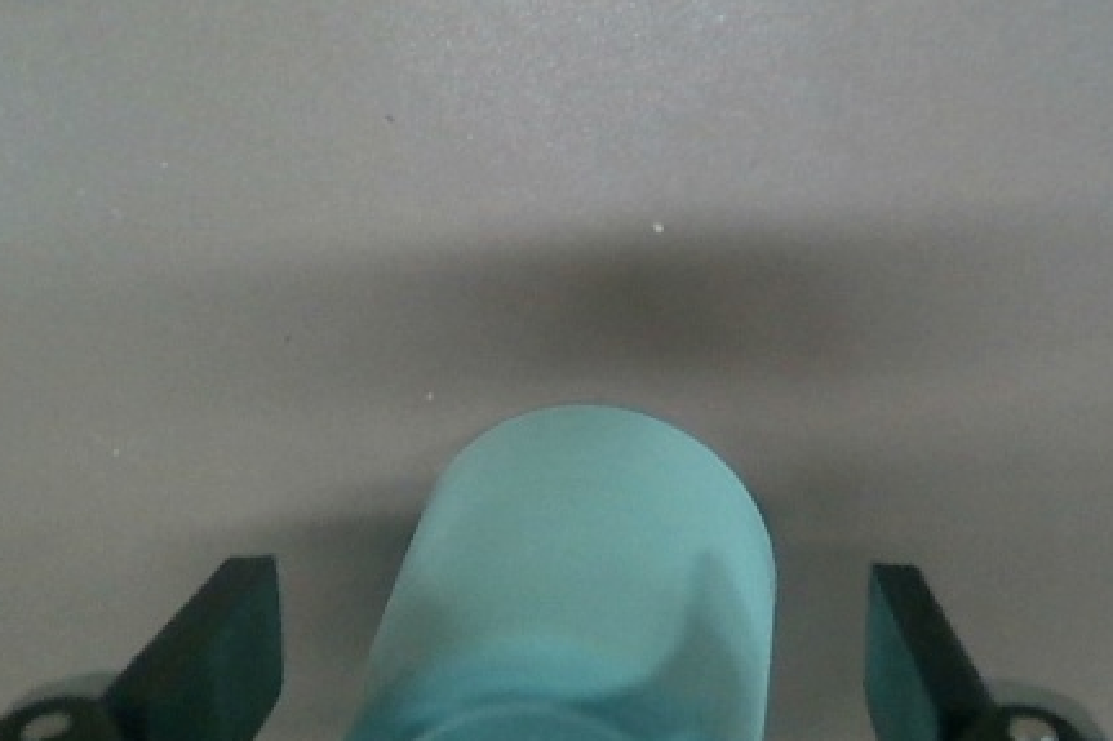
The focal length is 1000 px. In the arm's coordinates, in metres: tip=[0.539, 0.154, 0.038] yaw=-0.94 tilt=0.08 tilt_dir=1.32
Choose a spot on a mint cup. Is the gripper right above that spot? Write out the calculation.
Mint cup: at (571, 646)
Spot straight below the gripper: (583, 589)
Offset right in the image ≈ 0.002 m
Offset up in the image ≈ 0.006 m (measured in the arm's xy plane; from this camera angle, the point appears below the landing spot)
Image right, in the arm's axes = (cos(yaw), sin(yaw)) = (cos(-0.94), sin(-0.94)) = (0.590, -0.808)
Image up, in the arm's axes = (-sin(yaw), cos(yaw)) = (0.808, 0.590)
Move = offset right · image right + offset up · image up = 0.002 · (0.590, -0.808) + 0.006 · (0.808, 0.590) = (0.006, 0.002) m
Target = tip + move = (0.539, 0.154) + (0.006, 0.002) = (0.545, 0.156) m
Length of the move = √(0.006² + 0.002²) = 0.006 m
Lined up (within 0.02 m)? 0.006 < 0.02, so yes
